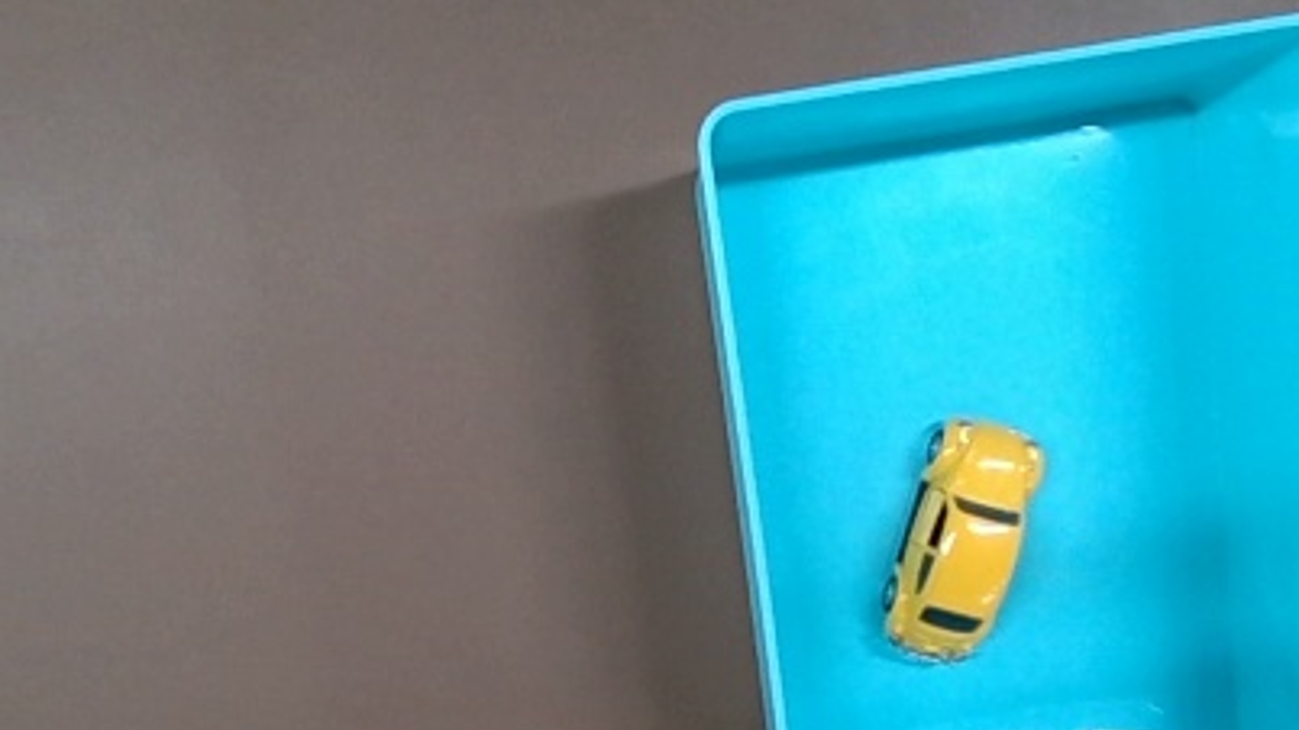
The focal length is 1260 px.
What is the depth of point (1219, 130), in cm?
53.2
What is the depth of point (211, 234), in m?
0.541
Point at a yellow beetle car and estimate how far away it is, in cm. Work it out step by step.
Pixel: (967, 518)
Endpoints: (926, 658), (997, 423)
Apparent span = sqrt((997 - 926)**2 + (658 - 423)**2) = 245 px
Actual span ~ 10.8 cm
Distance from the camera = focal length * actual span / apparent span = 1260 * 10.8 / 245 = 55.5 cm
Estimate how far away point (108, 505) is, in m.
0.560
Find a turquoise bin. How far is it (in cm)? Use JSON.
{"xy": [1103, 250], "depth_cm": 55.2}
